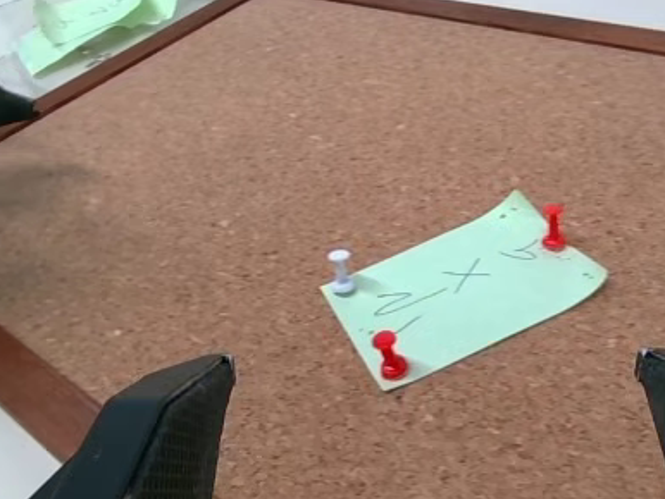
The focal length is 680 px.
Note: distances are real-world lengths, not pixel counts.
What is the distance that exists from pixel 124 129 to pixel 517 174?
18.9cm

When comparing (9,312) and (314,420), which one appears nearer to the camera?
(314,420)

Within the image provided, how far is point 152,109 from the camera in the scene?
1.143 ft

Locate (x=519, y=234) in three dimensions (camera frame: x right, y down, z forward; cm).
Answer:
(6.2, -0.5, 22.5)

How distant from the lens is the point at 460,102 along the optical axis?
30.0 cm

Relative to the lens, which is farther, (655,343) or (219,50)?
(219,50)

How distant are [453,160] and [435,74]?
74 mm

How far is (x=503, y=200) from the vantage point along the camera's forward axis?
0.24 meters

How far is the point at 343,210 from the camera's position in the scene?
254mm

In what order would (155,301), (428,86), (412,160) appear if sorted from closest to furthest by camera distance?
(155,301)
(412,160)
(428,86)

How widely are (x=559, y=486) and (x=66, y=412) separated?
141 millimetres

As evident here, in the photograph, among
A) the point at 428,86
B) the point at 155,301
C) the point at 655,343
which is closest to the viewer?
the point at 655,343

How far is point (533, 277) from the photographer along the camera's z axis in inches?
8.22

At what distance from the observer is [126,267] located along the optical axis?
25.2 centimetres

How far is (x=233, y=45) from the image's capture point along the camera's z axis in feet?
1.28

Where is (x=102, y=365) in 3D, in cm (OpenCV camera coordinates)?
(-7.2, 3.7, 21.5)

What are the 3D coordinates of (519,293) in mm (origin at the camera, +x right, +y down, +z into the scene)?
(57, 13, 205)

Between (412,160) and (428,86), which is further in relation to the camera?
(428,86)

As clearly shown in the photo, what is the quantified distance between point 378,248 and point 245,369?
0.06 metres

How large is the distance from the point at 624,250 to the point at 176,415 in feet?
0.57

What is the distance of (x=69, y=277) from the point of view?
0.25 metres

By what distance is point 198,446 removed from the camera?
0.283 ft

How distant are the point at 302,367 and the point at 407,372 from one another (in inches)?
1.24
